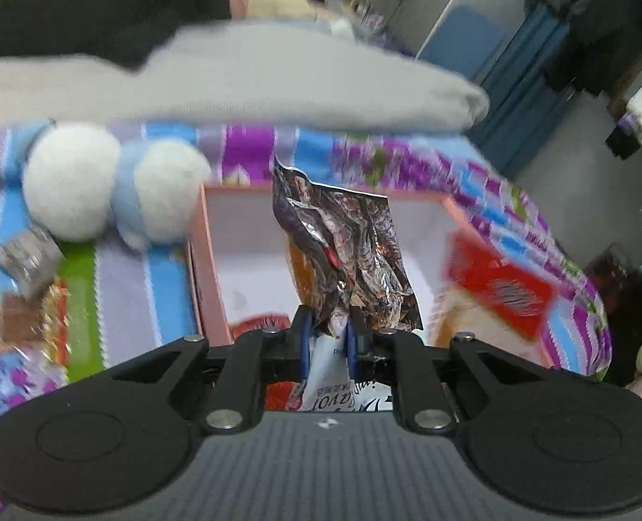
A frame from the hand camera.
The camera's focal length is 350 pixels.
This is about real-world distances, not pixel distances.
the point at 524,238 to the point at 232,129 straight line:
63 cm
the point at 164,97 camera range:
46 cm
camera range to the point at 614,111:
101 cm
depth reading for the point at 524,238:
68 cm
